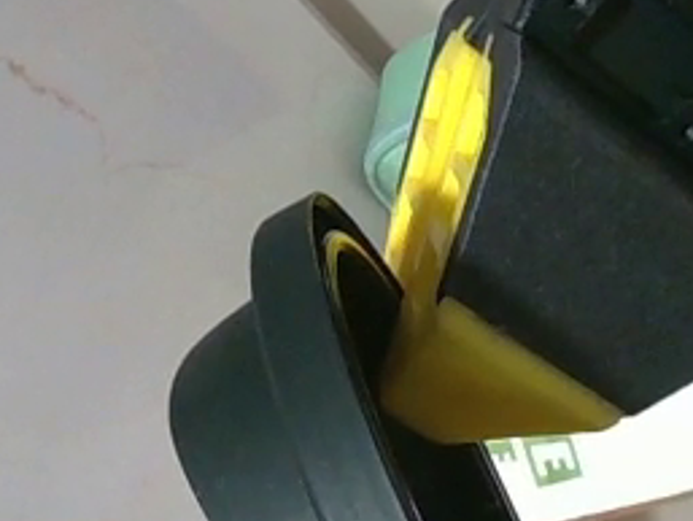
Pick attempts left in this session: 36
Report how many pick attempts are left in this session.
There are 36 pick attempts left in this session.

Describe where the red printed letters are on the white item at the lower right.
The letters are green, at lower right

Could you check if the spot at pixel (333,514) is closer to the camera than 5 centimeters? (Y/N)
N

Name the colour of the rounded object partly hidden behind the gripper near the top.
The rounded object is a pale teal green.

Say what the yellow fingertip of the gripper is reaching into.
a dark, rimmed object

